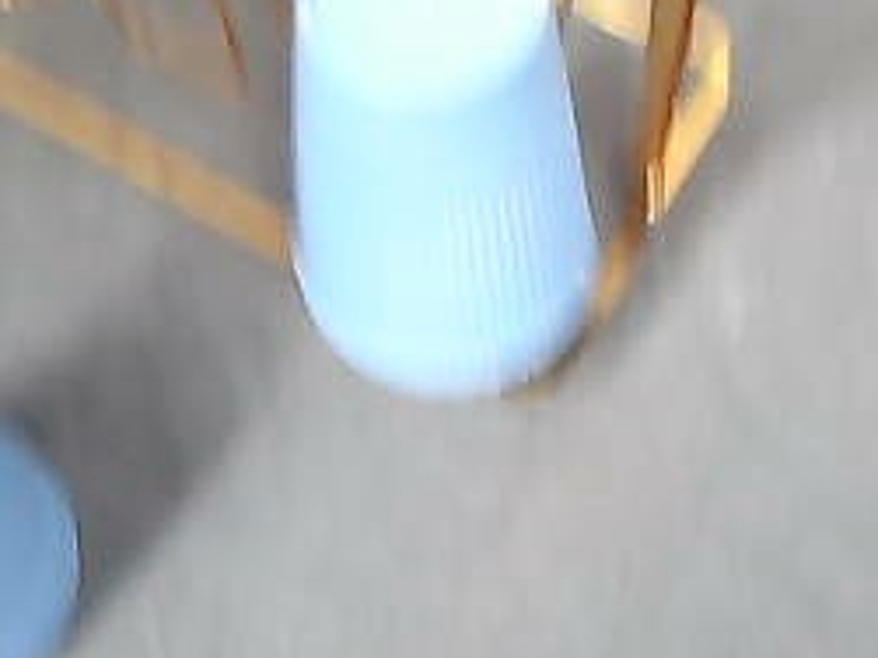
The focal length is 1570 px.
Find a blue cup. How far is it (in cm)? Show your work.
Position in the image: (449, 243)
Edge pixels: (296, 139), (576, 133)
Size in the image = √((576 − 296)² + (139 − 133)²) = 280 px
Actual size ≈ 6.6 cm
Depth = focal length × actual size / size in the image = 1570 × 6.6 / 280 = 37.0 cm
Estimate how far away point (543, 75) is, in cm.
35.6
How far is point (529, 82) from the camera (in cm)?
35.1
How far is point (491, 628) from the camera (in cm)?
43.4
